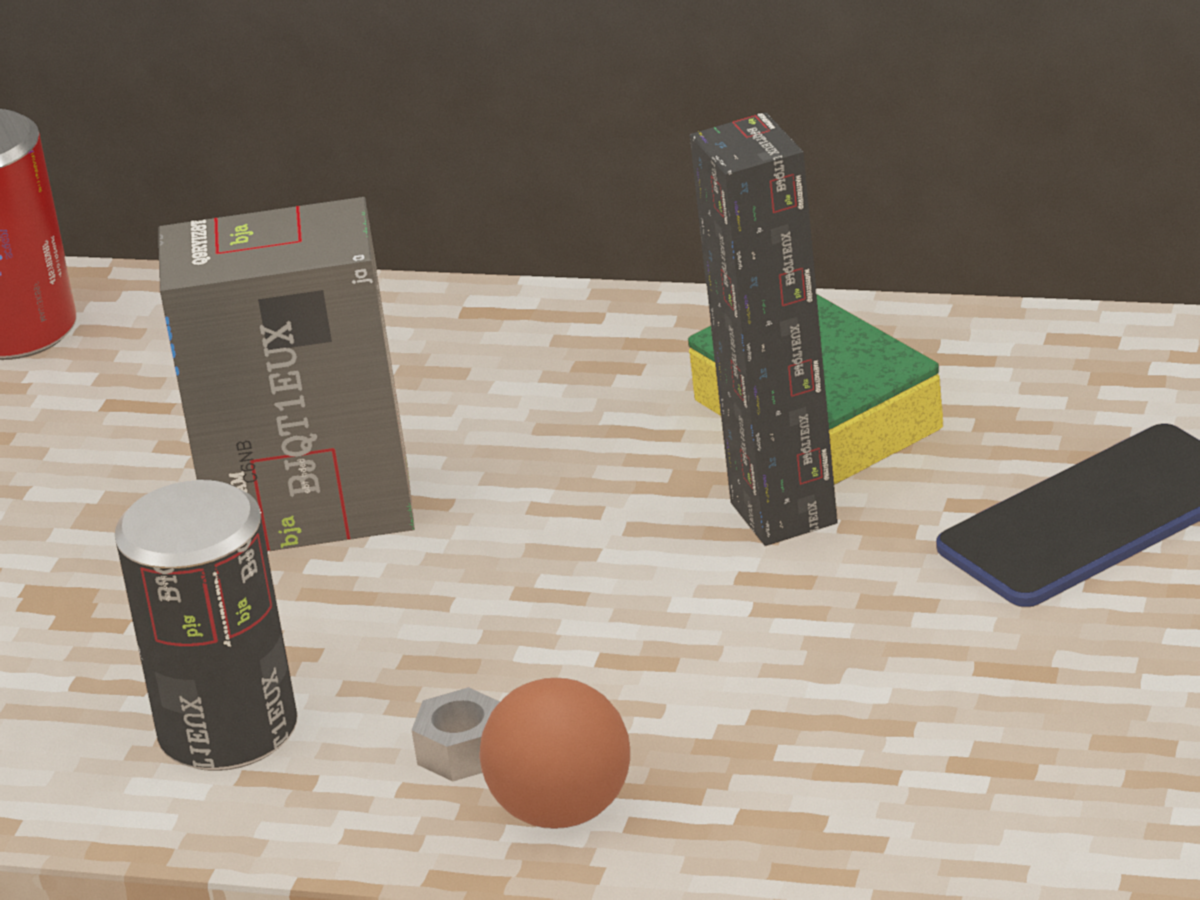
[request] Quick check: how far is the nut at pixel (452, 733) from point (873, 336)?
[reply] 34cm
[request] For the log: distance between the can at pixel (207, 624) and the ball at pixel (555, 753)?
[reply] 17cm
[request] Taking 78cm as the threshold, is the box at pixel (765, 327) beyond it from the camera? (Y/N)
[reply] Y
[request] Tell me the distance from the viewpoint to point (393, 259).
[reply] 248cm
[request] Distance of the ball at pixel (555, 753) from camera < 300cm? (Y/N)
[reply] Y
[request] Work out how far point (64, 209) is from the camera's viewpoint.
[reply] 252cm
